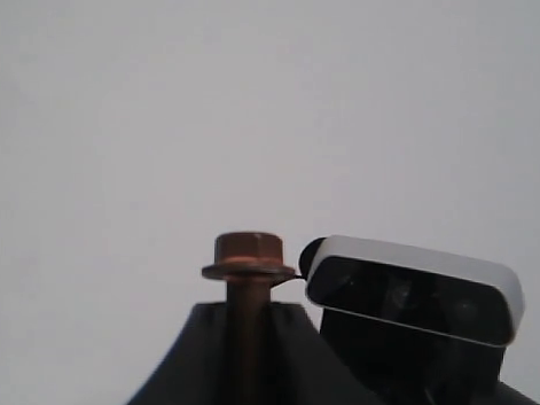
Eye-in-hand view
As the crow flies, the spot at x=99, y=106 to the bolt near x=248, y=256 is 65.9 cm.
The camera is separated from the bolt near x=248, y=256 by 11.3 cm.
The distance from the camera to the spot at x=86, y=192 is 71.6 cm.
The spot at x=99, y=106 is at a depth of 72.0 cm.
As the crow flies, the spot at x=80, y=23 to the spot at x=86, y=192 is 22.2 cm.
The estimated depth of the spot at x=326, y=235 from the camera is 67.5 cm.
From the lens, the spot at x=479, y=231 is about 65.3 cm away.
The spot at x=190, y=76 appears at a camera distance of 70.7 cm.
